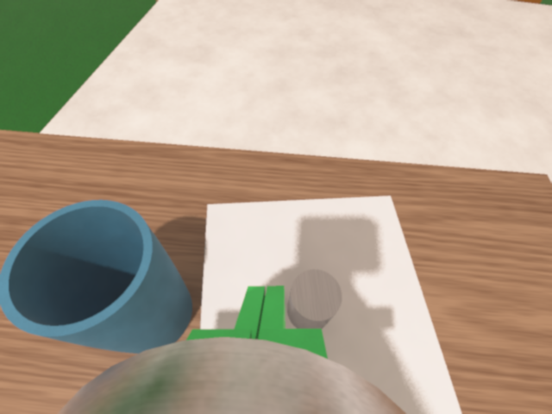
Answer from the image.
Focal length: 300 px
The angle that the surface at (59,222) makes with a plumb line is 1°.
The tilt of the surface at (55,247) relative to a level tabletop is 89°.
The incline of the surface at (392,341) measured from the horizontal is 0°.
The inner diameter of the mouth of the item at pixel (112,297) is 6cm.
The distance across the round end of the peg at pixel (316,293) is 3cm.
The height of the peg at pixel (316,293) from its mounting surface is 4cm.
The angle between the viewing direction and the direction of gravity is 32°.
